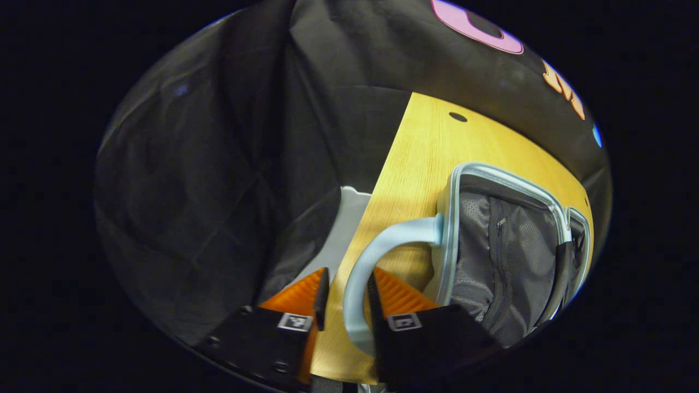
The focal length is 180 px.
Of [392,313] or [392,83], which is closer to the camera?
[392,313]

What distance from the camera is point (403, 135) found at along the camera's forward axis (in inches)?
11.69

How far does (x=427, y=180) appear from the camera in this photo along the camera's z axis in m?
0.236

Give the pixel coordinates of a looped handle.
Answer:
(357, 284)

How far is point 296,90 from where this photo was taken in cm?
45.0

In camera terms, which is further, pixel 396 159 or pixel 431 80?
pixel 431 80

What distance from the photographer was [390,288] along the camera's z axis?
0.102 m

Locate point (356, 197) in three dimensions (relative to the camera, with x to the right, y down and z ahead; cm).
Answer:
(3.6, -1.5, 88.2)

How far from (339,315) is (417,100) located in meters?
0.565

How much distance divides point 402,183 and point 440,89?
446 mm

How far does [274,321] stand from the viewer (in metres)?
0.057

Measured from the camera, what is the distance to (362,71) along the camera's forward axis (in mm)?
395

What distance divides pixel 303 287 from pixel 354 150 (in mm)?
648

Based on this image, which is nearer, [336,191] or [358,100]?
[358,100]

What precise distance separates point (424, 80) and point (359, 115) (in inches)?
10.58

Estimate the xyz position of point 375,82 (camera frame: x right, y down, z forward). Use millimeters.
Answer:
(80, -416, 422)

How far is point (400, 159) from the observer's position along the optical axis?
0.260 meters

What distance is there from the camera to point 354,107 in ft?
1.691
